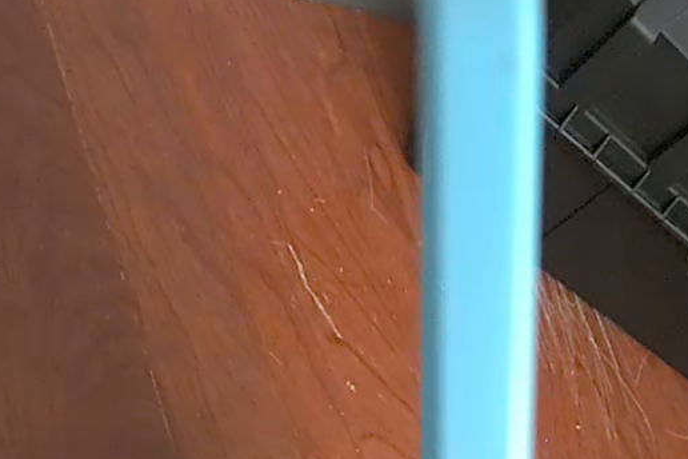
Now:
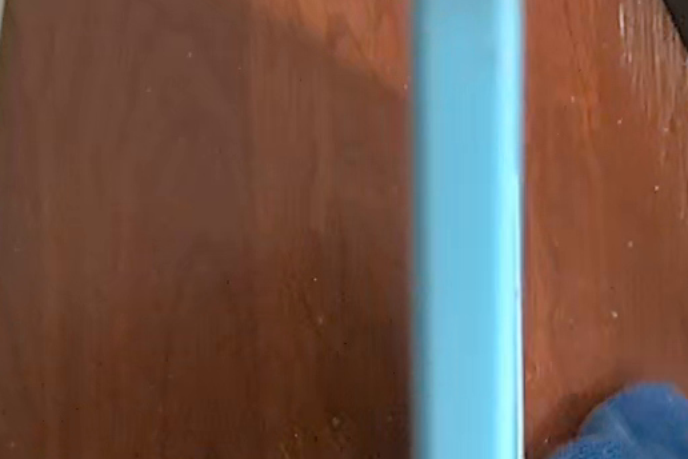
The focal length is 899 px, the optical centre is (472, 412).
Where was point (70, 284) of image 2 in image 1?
out of view
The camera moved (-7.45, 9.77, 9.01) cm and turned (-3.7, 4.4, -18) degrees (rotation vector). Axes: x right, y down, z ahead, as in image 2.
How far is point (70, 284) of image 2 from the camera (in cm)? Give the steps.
In image 1: out of view, so can't triangulate
Depth ≈ 22.7 cm
